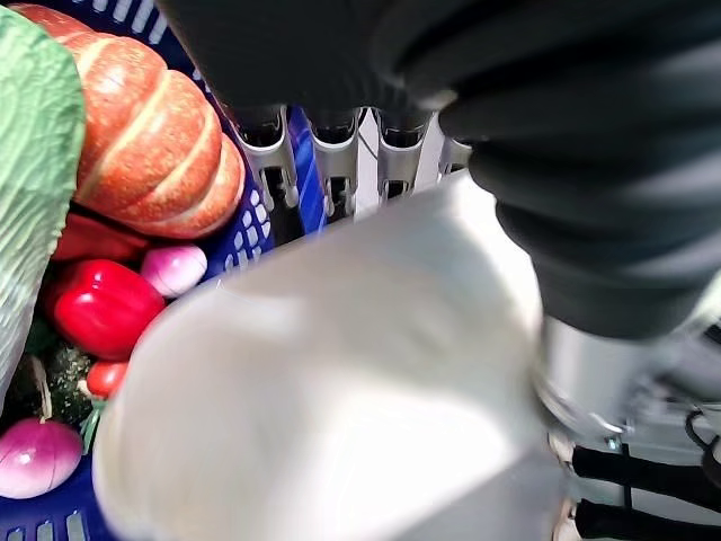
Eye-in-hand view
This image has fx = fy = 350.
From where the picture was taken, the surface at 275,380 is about 11 cm away.
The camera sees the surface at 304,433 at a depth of 10 cm.
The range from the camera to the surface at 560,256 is 6 cm.
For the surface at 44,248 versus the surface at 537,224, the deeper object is the surface at 44,248.
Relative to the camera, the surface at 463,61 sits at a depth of 5 cm.
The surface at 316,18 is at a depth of 6 cm.
